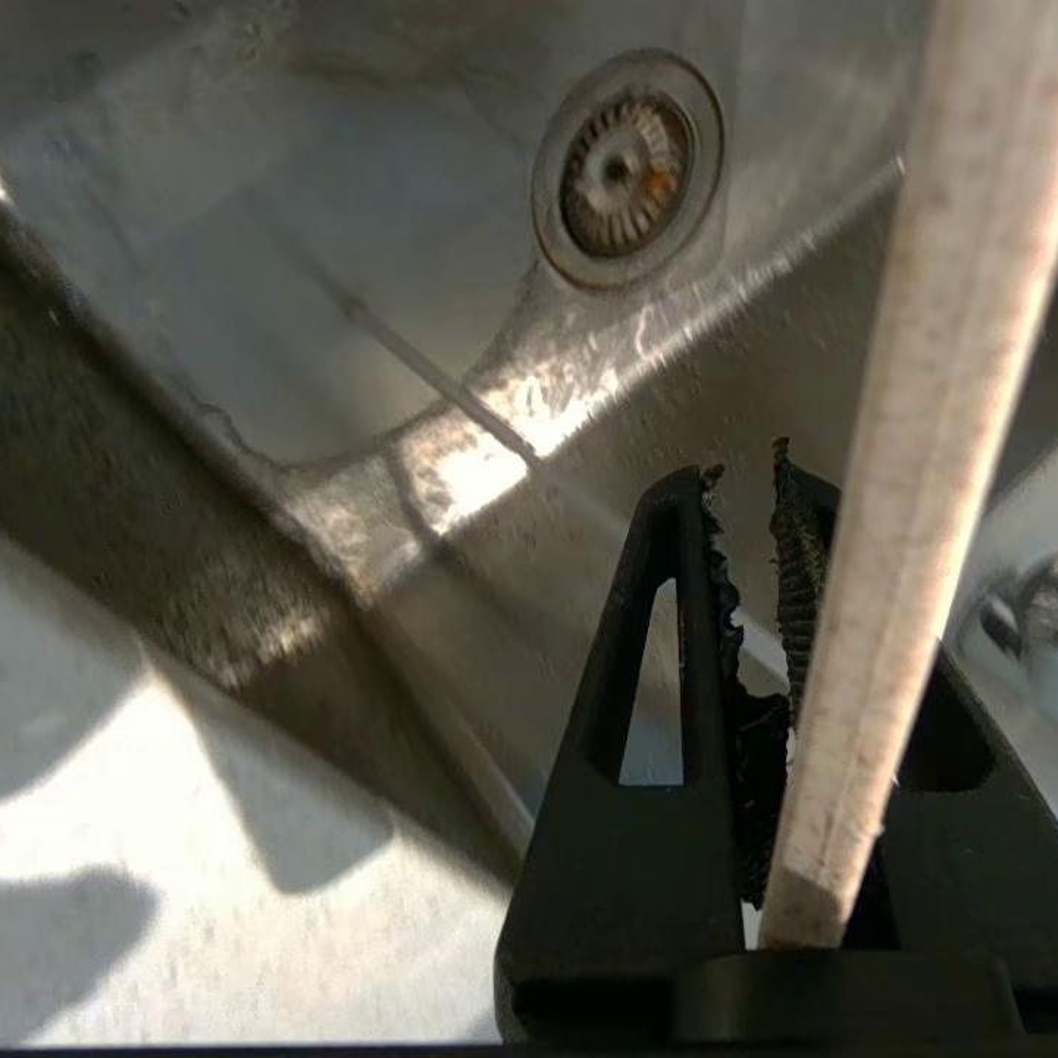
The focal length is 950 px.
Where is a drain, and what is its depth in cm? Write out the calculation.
Pixel: (625, 181)
Edge pixels: (583, 284), (671, 54)
Span in pixels = √((671 − 583)² + (284 − 54)²) = 246 px
Physical span ≈ 11.7 cm
Distance from the camera = focal length × physical span ÷ span in pixels = 950 × 11.7 ÷ 246 = 45.2 cm
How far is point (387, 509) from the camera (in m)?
0.484
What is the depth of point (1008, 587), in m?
0.466
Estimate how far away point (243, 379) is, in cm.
40.5
